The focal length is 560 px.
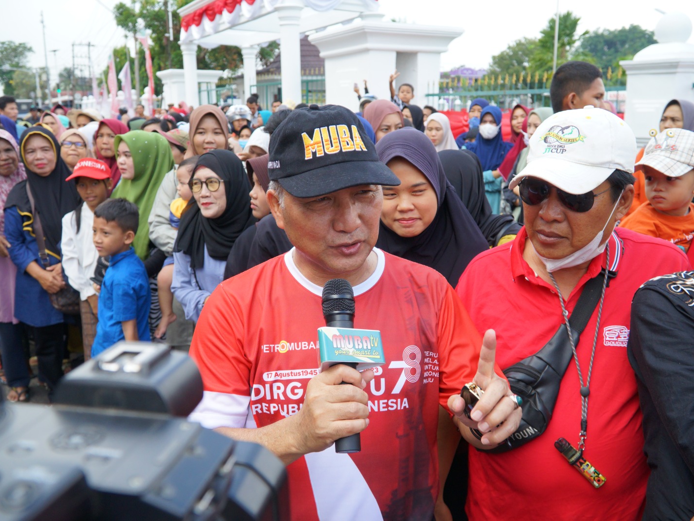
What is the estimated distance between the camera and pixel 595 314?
1833 mm

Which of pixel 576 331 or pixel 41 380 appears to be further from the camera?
pixel 41 380

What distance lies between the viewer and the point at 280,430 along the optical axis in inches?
55.4

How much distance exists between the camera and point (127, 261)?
4.15 metres

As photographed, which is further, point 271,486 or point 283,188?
point 283,188

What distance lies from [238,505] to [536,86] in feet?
40.6

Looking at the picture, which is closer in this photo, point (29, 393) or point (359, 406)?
point (359, 406)

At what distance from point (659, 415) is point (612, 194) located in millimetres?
729

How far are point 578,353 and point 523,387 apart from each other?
228 millimetres

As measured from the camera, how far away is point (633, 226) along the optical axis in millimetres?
3164

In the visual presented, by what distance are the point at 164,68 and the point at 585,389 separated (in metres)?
49.3

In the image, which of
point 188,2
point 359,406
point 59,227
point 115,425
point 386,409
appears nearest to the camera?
point 115,425

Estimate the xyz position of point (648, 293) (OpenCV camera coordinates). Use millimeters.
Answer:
(862, 94, 1587)

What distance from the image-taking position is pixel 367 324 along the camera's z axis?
1.64 m

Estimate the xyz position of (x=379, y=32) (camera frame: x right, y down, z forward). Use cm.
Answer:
(78, -548, 1345)

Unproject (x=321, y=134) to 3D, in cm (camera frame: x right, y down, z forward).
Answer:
(-7, -35, 157)

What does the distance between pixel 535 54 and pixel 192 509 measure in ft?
174

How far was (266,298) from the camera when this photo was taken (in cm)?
164

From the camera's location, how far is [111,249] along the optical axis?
13.5 feet

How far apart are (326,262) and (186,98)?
74.5 feet

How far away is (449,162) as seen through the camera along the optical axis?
3.30 metres

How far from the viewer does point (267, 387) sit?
158 cm

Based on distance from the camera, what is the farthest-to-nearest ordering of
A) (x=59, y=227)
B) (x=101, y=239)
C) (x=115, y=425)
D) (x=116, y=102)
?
1. (x=116, y=102)
2. (x=59, y=227)
3. (x=101, y=239)
4. (x=115, y=425)
